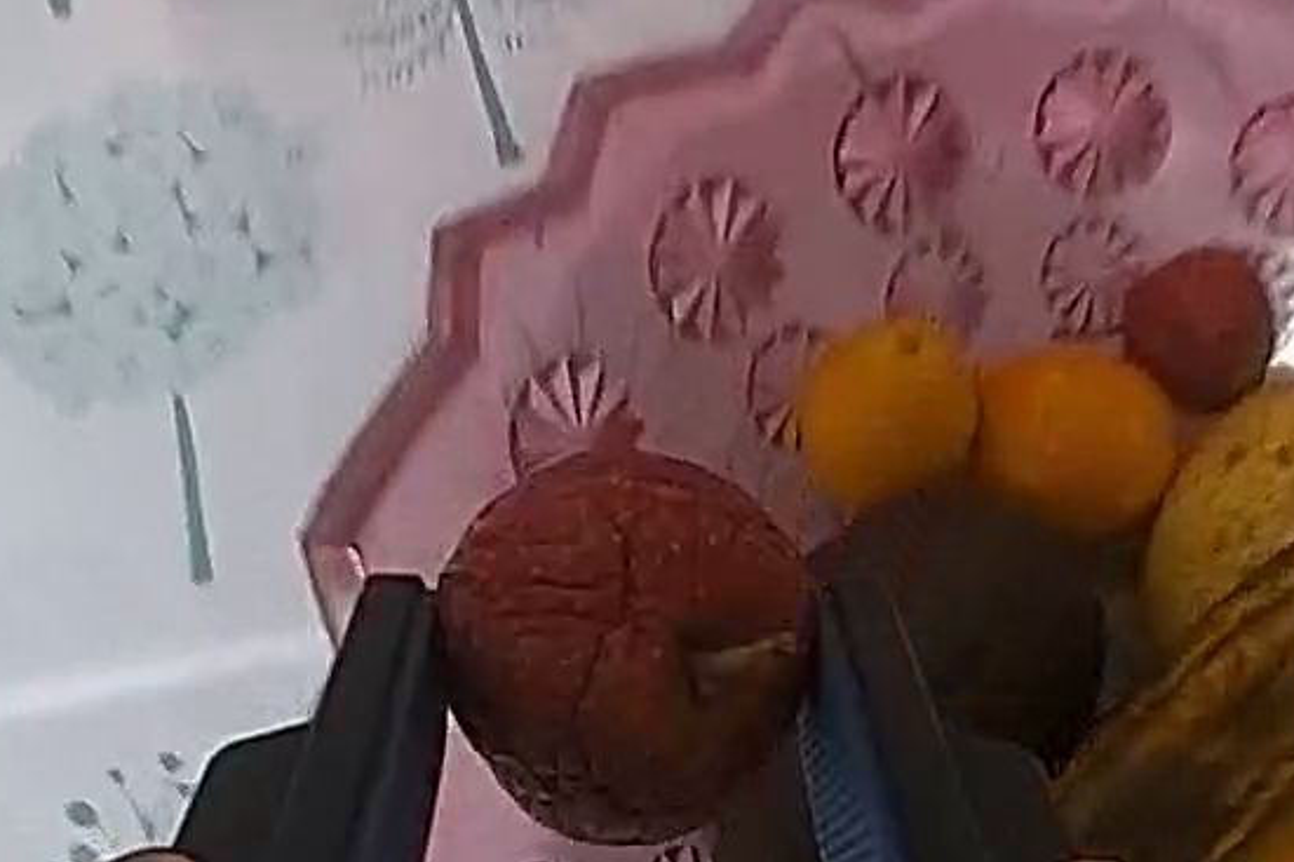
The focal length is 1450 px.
the wrinkled dark-red fruit at (628, 611)-the plate at (980, 135) closer to camera: wrinkled dark-red fruit
the wrinkled dark-red fruit at (628, 611) width (real) (centimeters): 3.0
distance the wrinkled dark-red fruit at (628, 611) to the plate at (980, 135) (centimeters): 18.8
